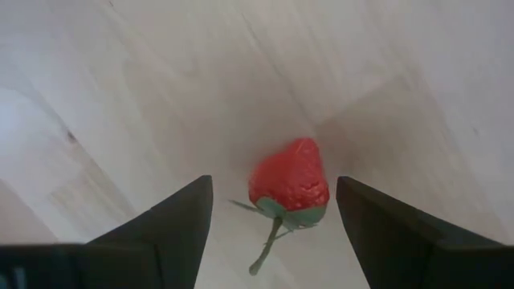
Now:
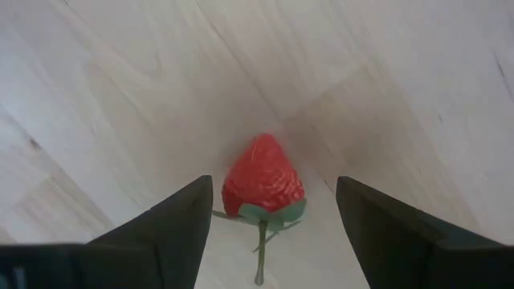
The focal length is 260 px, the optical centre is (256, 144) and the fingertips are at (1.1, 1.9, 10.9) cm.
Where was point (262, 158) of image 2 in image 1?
[295, 160]
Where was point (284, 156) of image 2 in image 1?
[316, 159]
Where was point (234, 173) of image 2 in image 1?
[263, 174]
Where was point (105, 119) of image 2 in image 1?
[140, 116]
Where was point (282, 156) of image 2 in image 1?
[315, 159]
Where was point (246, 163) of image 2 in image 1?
[276, 164]
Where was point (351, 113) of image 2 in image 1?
[383, 122]
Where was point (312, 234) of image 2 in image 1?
[329, 234]
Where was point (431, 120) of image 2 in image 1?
[465, 133]
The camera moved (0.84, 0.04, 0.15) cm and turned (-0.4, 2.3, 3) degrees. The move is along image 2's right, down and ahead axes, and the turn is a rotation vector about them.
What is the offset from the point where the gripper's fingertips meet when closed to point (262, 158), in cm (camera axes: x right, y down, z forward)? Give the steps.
Same point in image 1: (295, 160)
Lens distortion: small
With the camera's turn undone = (295, 160) rotated by (0.4, -2.3, -3) degrees = (285, 156)
Shift in x = 285 − 262 = 23 px
Pixels from centre = 285 − 256 = 29 px
Depth = (focal length × move right − pixels from centre × move ahead) ÷ shift = (260 × 0.84 − 29 × 0.15) ÷ 23 = (218.4 − 4.35) ÷ 23 = 214.05 ÷ 23 = 9.3 cm
Right of the camera = (x − centre x) × depth ÷ focal length = (262 − 256) × 9.3 ÷ 260 = 0.2 cm
Down from the camera = (y − centre y) × depth ÷ focal length = (158 − 144) × 9.3 ÷ 260 = 0.5 cm
Offset = (right, down, depth) − fingertips = (0.2, 0.5, 9.3) − (1.1, 1.9, 10.9) = (-0.9, -1.4, -1.6) cm
Between the fingers? no
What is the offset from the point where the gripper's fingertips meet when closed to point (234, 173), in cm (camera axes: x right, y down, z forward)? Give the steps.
Same point in image 1: (263, 174)
Lens distortion: small
With the camera's turn undone = (263, 174) rotated by (0.4, -2.3, -3) degrees = (254, 172)
Shift in x = 254 − 234 = 20 px
Pixels from centre = 254 − 256 = -2 px
Depth = (focal length × move right − pixels from centre × move ahead) ÷ shift = (260 × 0.84 − (-2) × 0.15) ÷ 20 = (218.4 − (-0.3)) ÷ 20 = 218.7 ÷ 20 = 10.9 cm
Right of the camera = (x − centre x) × depth ÷ focal length = (234 − 256) × 10.9 ÷ 260 = -0.9 cm
Down from the camera = (y − centre y) × depth ÷ focal length = (173 − 144) × 10.9 ÷ 260 = 1.2 cm
Offset = (right, down, depth) − fingertips = (-0.9, 1.2, 10.9) − (1.1, 1.9, 10.9) = (-2.0, -0.7, 0.0) cm
Between the fingers? yes
